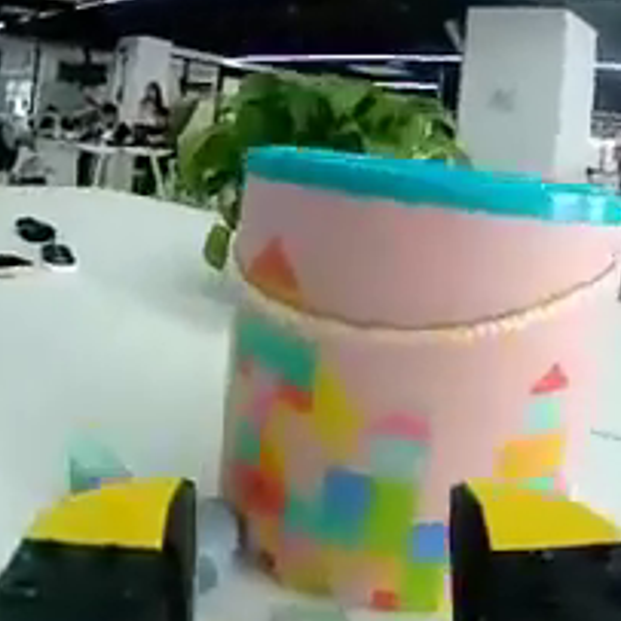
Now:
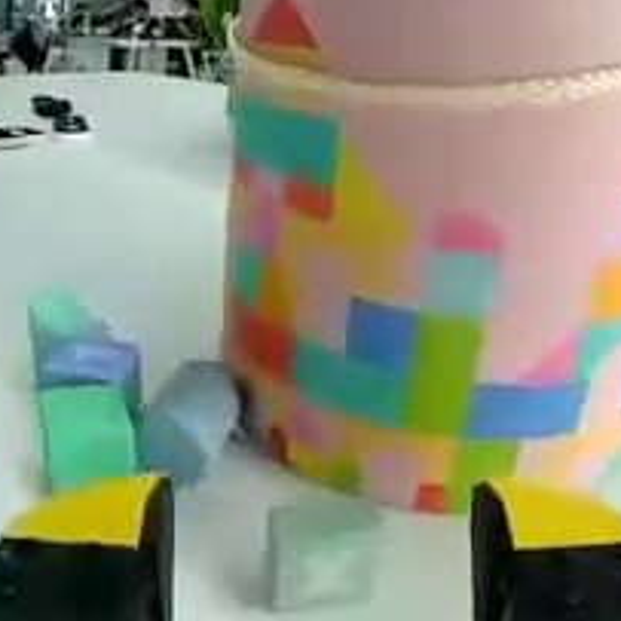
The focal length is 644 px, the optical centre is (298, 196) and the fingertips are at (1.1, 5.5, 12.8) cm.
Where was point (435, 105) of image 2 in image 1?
[386, 341]
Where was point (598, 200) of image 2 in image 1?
[502, 401]
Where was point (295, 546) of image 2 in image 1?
out of view
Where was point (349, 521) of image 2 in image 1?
[325, 619]
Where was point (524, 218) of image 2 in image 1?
[446, 417]
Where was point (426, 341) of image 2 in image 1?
[377, 496]
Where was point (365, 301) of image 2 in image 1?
[335, 468]
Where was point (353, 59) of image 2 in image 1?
[327, 302]
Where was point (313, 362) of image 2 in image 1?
[298, 508]
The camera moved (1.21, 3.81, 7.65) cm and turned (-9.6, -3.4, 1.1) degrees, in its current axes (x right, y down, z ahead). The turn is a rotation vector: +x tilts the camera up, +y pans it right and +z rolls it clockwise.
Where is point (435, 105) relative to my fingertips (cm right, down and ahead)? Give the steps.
Match in image 1: (386, 341)
Lens distortion: small
Corrected for the turn = (386, 341) rotated by (9.6, 3.4, -1.1) degrees = (425, 230)
Parallax in y = 230 - 105 = 125 px
Pixels from centre = 230 - 196 = 34 px
Depth = (focal length × move down - pixels from centre × move ahead) / parallax = (644 × 3.81 - 34 × 7.65) / 125 = (2453.64 - 260.1) / 125 = 2193.54 / 125 = 17.5 cm
Right of the camera = (x - centre x) × depth / focal length = (435 - 298) × 17.5 / 644 = 3.7 cm
Down from the camera = (y - centre y) × depth / focal length = (105 - 196) × 17.5 / 644 = -2.5 cm
Offset = (right, down, depth) - fingertips = (3.7, -2.5, 17.5) - (1.1, 5.5, 12.8) = (2.6, -8.0, 4.7) cm
If I closed now, would that point be between the fingertips? no
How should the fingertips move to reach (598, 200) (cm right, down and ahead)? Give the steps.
Match in image 1: (502, 401)
Lens distortion: too large to triangulate
Depth ≈ 16.7 cm
Right of the camera ≈ 8.4 cm
Down from the camera ≈ 0.1 cm
Offset = (right, down, depth) - fingertips = (8.4, 0.1, 16.7) - (1.1, 5.5, 12.8) = (7.3, -5.4, 3.9) cm
If I closed now, would that point be between the fingertips? no
